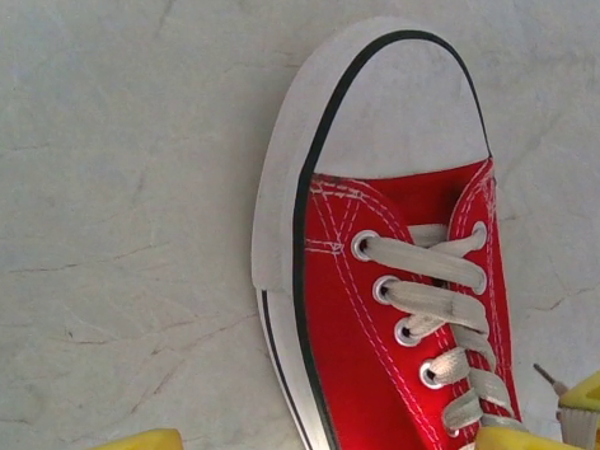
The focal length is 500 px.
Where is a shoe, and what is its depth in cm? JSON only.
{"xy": [378, 276], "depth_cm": 15.6}
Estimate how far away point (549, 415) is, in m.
0.25
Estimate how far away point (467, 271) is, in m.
0.16
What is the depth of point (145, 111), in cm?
15.3
